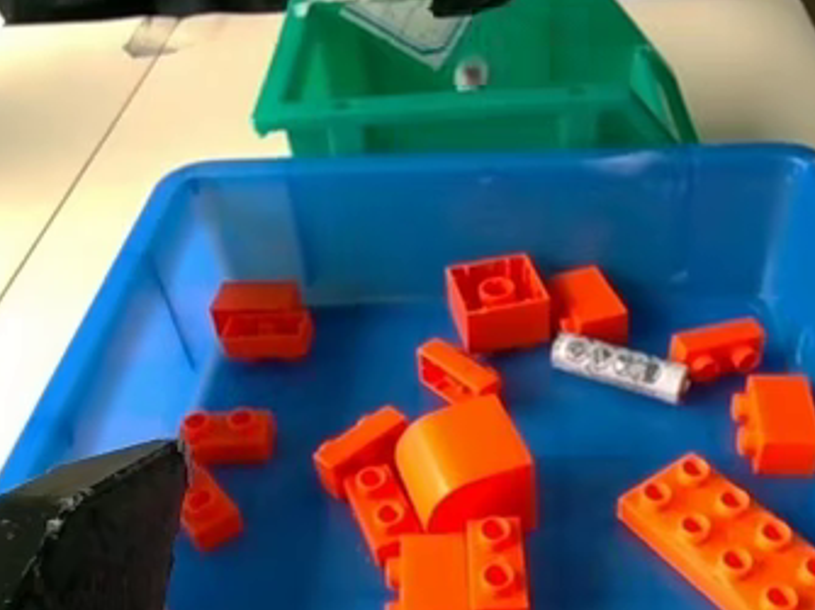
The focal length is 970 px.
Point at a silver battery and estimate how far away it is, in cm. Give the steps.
Location: (587, 358)
Opposite edges: (552, 347), (687, 387)
Span in the image = √((687 - 552)² + (387 - 347)²) = 141 px
True span ≈ 4.7 cm
Depth = focal length × true span / span in the image = 970 × 4.7 / 141 = 32.3 cm
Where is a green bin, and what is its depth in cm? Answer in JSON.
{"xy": [366, 66], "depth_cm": 44.2}
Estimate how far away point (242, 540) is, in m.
0.286
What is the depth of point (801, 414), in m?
0.287
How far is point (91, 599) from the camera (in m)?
0.073
